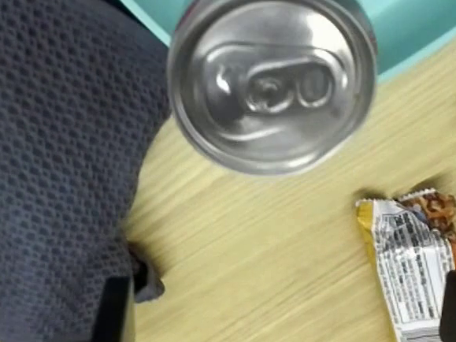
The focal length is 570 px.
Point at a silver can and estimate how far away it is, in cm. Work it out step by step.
Position in the image: (274, 55)
Opposite edges: (168, 64), (376, 64)
Size in the image = 376 − 168 = 208 px
Actual size ≈ 5.3 cm
Distance from the camera = focal length × actual size / size in the image = 570 × 5.3 / 208 = 14.5 cm
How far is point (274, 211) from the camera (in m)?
0.305
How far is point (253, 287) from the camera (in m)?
0.338
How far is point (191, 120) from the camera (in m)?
0.157
